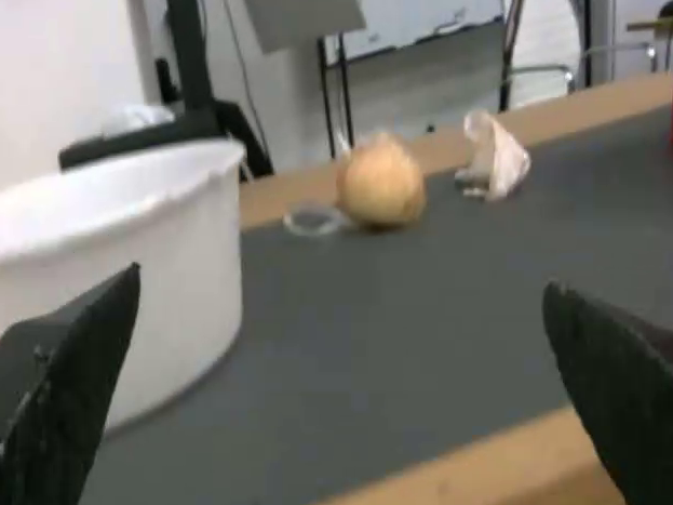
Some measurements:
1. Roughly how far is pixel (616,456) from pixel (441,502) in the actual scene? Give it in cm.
11.7 centimeters
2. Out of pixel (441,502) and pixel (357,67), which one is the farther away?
pixel (357,67)
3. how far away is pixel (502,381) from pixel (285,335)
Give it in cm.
13.9 centimeters
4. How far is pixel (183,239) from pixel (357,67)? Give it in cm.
299.7 centimeters
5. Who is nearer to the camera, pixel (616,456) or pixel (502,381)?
pixel (616,456)
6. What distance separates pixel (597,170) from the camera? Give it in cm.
53.7 centimeters
